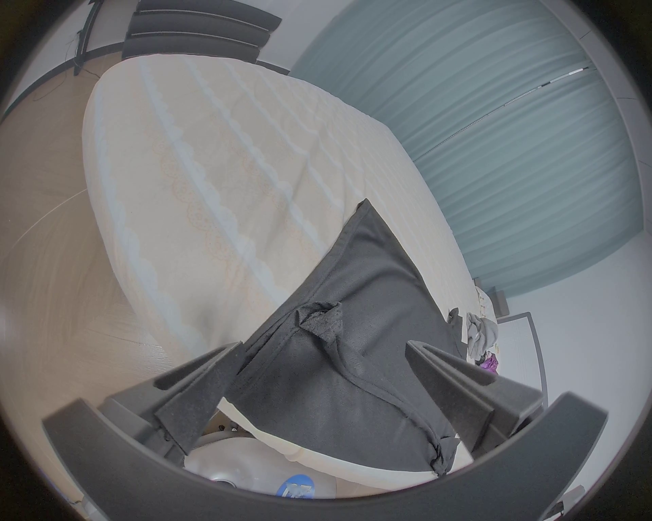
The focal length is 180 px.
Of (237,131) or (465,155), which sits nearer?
(237,131)

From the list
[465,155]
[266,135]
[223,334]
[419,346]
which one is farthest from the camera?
[465,155]

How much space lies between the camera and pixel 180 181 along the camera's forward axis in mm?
116

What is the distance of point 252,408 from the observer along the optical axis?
9.9cm

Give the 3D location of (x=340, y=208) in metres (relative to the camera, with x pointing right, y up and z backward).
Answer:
(0.021, 0.075, -0.247)

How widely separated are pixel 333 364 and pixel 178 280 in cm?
14.8

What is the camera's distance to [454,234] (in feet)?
4.67

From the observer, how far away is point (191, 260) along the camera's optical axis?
111mm

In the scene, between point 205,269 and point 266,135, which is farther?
point 266,135

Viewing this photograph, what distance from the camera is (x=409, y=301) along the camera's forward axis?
28.5 cm

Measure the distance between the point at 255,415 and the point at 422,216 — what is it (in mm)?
683

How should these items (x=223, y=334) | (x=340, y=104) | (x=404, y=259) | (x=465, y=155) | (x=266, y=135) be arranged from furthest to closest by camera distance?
(x=465, y=155), (x=340, y=104), (x=404, y=259), (x=266, y=135), (x=223, y=334)

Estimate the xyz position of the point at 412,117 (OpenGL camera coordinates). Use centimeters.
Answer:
(71.6, 118.5, -110.7)

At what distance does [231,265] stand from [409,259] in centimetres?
29.3

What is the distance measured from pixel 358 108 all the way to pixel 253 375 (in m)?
1.90

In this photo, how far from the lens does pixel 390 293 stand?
25.2cm

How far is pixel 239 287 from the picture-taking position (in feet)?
0.42

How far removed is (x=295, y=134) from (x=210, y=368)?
310 millimetres

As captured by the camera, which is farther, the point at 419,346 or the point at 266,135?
the point at 266,135

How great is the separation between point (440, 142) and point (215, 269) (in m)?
1.72

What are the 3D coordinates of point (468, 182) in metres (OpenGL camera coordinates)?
(1.189, 0.650, -1.144)

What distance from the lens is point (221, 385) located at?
2.62 inches

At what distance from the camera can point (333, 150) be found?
0.30 meters
